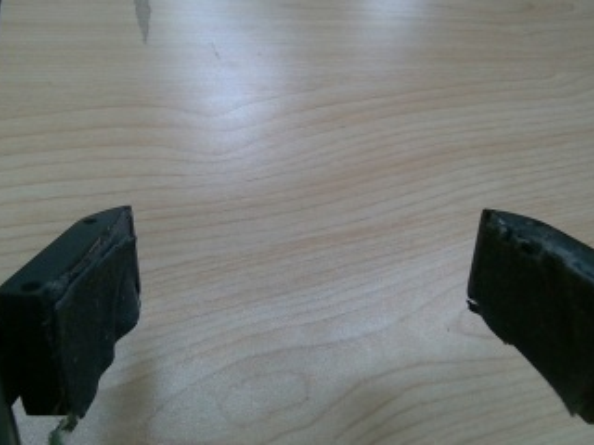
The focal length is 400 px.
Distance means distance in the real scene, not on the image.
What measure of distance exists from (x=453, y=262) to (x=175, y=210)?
10.1cm

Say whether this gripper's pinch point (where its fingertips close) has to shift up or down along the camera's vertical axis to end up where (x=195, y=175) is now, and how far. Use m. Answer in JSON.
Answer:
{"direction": "up", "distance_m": 0.026}

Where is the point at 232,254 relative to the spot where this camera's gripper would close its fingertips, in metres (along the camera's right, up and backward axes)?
(-0.022, -0.003, -0.019)

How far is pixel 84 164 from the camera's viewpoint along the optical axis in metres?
0.144

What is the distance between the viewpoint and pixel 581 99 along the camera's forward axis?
24.7 cm

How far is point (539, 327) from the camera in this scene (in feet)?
0.259

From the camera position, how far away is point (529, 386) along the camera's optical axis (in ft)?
0.408

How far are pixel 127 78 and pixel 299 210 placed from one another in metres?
0.105

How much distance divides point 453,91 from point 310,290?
0.512 feet

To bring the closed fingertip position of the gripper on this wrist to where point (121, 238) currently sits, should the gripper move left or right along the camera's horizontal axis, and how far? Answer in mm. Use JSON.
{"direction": "left", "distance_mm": 37}

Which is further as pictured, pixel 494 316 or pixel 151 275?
pixel 151 275

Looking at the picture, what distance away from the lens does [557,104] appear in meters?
0.238

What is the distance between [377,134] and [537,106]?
0.108 meters

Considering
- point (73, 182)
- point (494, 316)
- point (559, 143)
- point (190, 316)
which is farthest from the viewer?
point (559, 143)

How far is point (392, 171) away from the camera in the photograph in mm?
175

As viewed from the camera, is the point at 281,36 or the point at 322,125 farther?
the point at 281,36

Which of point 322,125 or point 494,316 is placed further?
point 322,125

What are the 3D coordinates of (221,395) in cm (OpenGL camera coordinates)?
(-2.0, -4.6, -10.5)

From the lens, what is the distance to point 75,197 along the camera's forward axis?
134 millimetres

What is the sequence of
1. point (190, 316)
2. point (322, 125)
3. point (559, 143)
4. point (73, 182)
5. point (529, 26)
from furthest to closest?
point (529, 26) > point (559, 143) > point (322, 125) > point (73, 182) > point (190, 316)

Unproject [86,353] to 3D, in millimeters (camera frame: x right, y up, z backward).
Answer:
(-37, -23, -68)

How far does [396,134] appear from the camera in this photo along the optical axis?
191 mm

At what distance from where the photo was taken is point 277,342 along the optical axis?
11.7 centimetres

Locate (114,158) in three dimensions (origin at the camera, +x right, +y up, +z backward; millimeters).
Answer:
(-70, 24, -148)

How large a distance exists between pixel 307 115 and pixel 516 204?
0.320 feet

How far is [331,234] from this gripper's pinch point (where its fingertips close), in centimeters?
3.5
